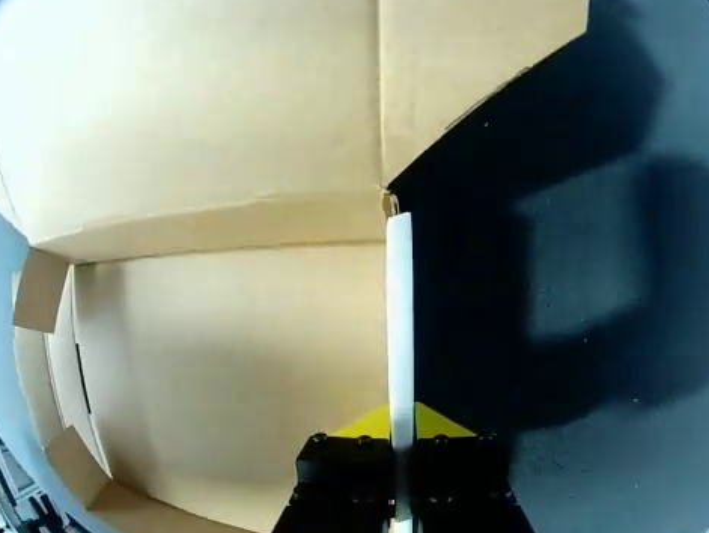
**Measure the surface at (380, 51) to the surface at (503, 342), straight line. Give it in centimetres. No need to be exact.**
~12 cm

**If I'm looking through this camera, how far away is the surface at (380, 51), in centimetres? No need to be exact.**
The depth is 10 cm.

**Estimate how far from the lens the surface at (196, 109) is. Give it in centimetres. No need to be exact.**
11 cm.

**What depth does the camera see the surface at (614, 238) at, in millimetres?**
It's 98 mm away.

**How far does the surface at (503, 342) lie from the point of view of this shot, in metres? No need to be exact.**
Its depth is about 0.10 m.

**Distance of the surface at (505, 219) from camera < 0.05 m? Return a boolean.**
false

